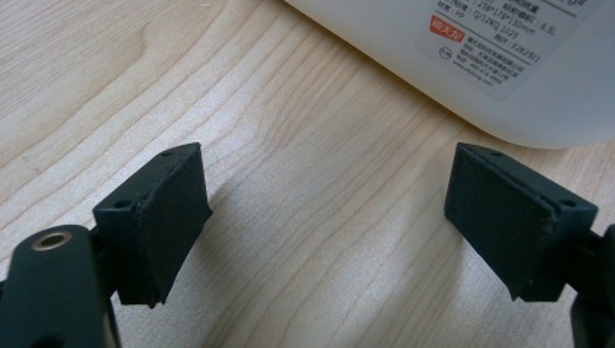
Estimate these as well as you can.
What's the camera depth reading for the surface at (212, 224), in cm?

10.5 cm

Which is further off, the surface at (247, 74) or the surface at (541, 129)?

the surface at (247, 74)

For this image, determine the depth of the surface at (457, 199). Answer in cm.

9.4 cm

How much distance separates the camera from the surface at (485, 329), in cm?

9.4 cm

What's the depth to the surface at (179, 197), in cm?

7.8 cm

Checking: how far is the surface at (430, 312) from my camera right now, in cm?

9.6 cm

